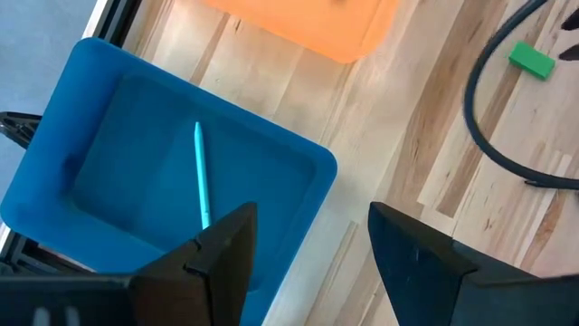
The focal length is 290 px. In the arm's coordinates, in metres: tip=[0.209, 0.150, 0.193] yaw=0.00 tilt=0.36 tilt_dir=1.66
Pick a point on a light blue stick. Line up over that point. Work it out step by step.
Light blue stick: pixel (200, 148)
Where the gripper would land: (308, 184)
Error right in the image ≈ -0.115 m
Error up in the image ≈ 0.039 m
Image right, in the arm's axes = (cos(yaw), sin(yaw)) = (cos(0.00), sin(0.00)) = (1.000, 0.000)
Image up, in the arm's axes = (-sin(yaw), cos(yaw)) = (0.000, 1.000)
Move = error right × image right + error up × image up = -0.115 × (1.000, 0.000) + 0.039 × (0.000, 1.000) = (-0.115, 0.039) m
New position = tip + move = (0.209, 0.150) + (-0.115, 0.039) = (0.094, 0.189) m
Length of the move = √((-0.115)² + 0.039²) = 0.121 m
Lined up before moving (within 0.02 m)? 0.121 ≥ 0.02, so no
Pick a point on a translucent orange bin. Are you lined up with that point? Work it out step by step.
Translucent orange bin: pixel (340, 27)
Where the gripper would land: (308, 184)
Error right in the image ≈ 0.035 m
Error up in the image ≈ 0.170 m
Image right, in the arm's axes = (cos(yaw), sin(yaw)) = (cos(0.00), sin(0.00)) = (1.000, 0.000)
Image up, in the arm's axes = (-sin(yaw), cos(yaw)) = (0.000, 1.000)
Move = error right × image right + error up × image up = 0.035 × (1.000, 0.000) + 0.170 × (0.000, 1.000) = (0.035, 0.170) m
New position = tip + move = (0.209, 0.150) + (0.035, 0.170) = (0.244, 0.320) m
Length of the move = √(0.035² + 0.170²) = 0.174 m
Lined up (within 0.02 m)? 0.174 ≥ 0.02, so no
